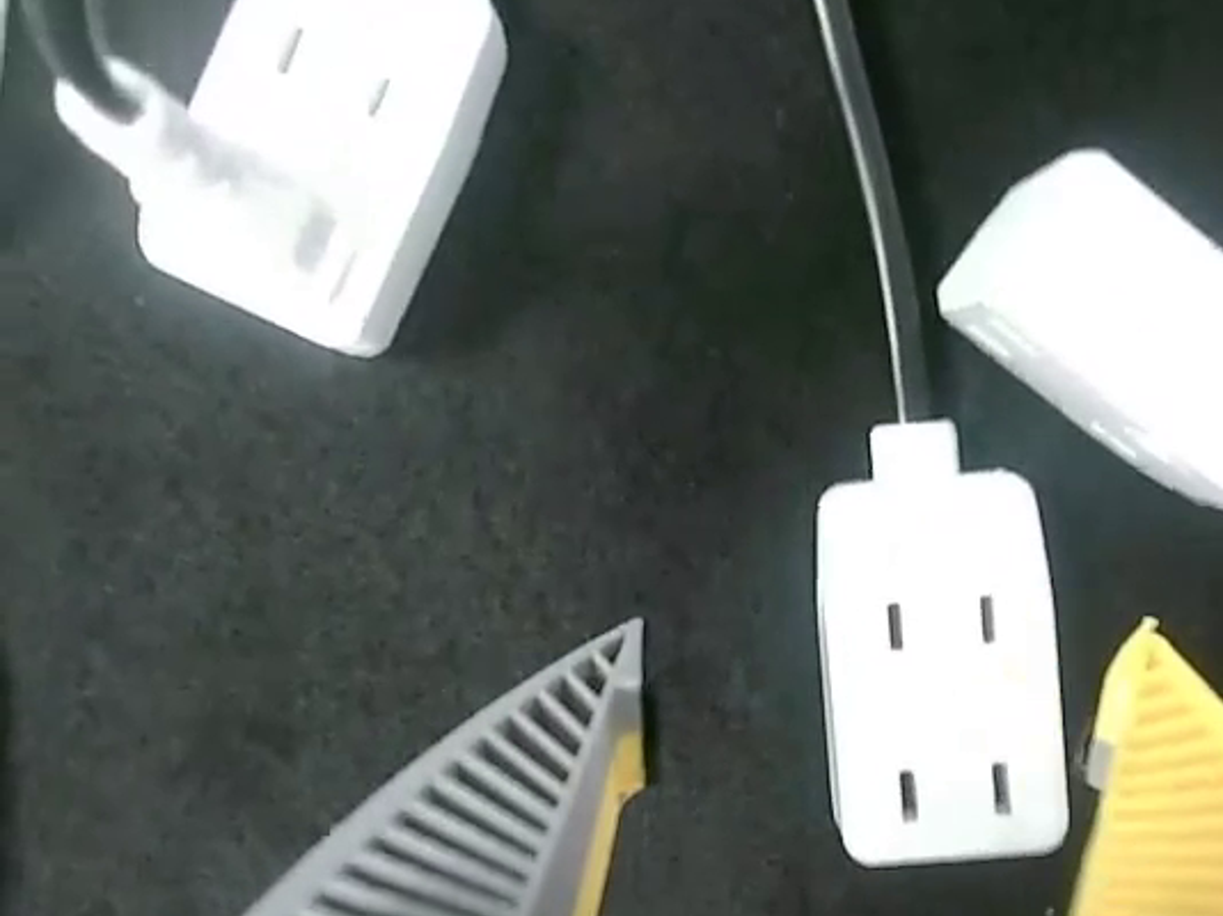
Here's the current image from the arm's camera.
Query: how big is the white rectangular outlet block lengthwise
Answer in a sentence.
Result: The physical length of the white rectangular outlet block comes to roughly 53 mm.
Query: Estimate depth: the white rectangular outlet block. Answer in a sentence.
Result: Along the camera's viewing axis, the white rectangular outlet block is 124 mm out.
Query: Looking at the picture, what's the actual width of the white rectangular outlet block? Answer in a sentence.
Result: The estimated width of the white rectangular outlet block is 27 mm.
